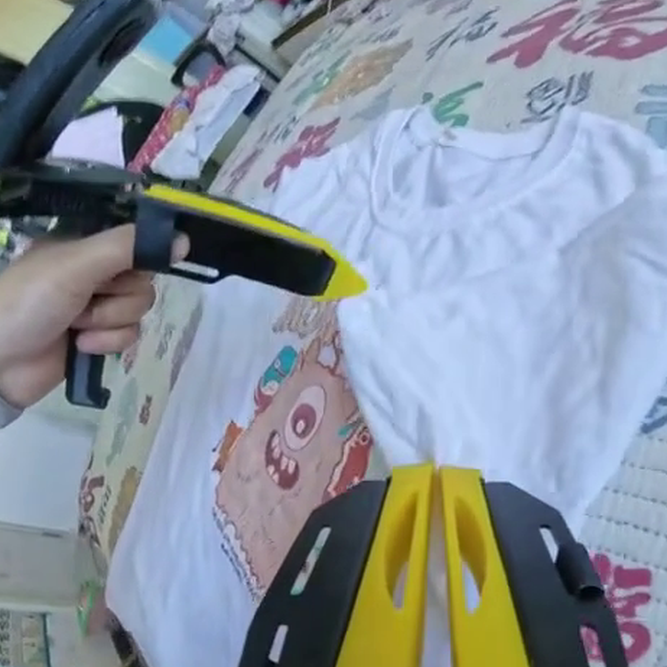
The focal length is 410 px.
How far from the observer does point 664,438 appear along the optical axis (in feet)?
0.421

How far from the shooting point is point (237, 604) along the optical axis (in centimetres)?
28.1

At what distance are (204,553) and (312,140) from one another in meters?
0.537

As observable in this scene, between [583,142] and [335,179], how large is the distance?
0.255 m

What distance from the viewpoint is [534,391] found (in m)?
0.180

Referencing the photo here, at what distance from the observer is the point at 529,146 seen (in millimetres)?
270

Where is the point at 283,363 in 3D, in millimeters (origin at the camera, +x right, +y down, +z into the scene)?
(-43, 24, 357)

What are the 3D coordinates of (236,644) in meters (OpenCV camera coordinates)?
(-0.096, 0.238, 0.265)

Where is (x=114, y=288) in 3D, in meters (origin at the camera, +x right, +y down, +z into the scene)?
(-0.113, -0.030, 0.207)

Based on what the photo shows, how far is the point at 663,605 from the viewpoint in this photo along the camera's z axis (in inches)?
3.75

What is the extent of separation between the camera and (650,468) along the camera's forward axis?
12.7 cm

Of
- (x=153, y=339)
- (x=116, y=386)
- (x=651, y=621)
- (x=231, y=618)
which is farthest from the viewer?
(x=116, y=386)

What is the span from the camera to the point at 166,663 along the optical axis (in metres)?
0.337

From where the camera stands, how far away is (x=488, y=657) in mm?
48

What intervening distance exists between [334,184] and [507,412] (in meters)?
0.329

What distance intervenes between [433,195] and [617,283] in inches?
6.52

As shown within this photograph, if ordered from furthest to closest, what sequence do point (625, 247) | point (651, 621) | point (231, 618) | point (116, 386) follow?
point (116, 386), point (231, 618), point (625, 247), point (651, 621)

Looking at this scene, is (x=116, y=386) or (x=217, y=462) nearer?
(x=217, y=462)

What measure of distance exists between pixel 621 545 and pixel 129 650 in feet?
7.416

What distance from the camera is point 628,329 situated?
0.513ft

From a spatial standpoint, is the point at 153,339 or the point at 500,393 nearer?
the point at 500,393

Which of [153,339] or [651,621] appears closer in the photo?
[651,621]

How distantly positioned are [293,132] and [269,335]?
44.0 centimetres
